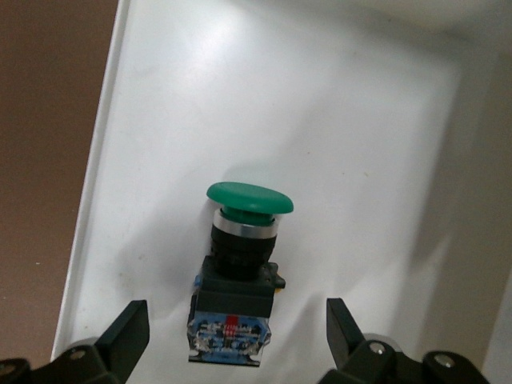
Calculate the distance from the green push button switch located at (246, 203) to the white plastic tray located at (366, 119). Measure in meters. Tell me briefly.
0.084 m
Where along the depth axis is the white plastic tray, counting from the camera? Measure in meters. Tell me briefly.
Looks like 0.162 m.
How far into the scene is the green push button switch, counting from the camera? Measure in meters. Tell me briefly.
The camera is 0.126 m from the green push button switch.
